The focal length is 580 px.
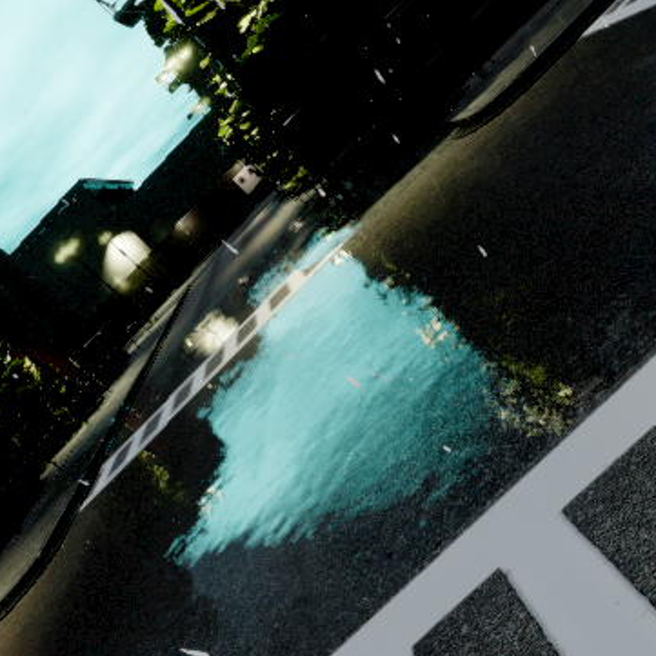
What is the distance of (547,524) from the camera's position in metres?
3.80

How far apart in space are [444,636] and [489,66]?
1698 centimetres

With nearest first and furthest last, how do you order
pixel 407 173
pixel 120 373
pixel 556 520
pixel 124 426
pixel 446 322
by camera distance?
pixel 556 520, pixel 446 322, pixel 407 173, pixel 124 426, pixel 120 373

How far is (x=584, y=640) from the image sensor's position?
3030 millimetres

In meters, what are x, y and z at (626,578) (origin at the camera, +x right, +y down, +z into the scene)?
(1.66, 1.41, 3.11)

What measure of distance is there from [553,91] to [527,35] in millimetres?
6014

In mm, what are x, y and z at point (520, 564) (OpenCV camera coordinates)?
(1278, 1573, 3722)

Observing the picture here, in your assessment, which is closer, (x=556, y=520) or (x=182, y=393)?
(x=556, y=520)

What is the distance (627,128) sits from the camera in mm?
7524

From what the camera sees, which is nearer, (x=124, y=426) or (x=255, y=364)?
(x=255, y=364)

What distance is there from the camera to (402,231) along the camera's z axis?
40.1 feet

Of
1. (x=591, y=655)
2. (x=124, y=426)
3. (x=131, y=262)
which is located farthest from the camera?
(x=131, y=262)

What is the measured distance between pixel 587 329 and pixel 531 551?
85.5 inches

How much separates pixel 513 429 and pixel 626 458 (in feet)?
3.78

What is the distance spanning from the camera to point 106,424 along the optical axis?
91.2 ft

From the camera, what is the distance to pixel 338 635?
4.54 meters

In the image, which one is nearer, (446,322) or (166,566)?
(446,322)

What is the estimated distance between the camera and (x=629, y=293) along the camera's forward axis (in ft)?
16.3

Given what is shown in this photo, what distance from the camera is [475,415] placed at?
537cm

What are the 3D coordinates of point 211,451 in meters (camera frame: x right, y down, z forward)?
(-2.20, 2.39, 11.02)

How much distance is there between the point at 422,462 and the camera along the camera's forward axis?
5452 millimetres

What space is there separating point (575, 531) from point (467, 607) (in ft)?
2.90

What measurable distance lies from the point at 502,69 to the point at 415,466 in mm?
13149
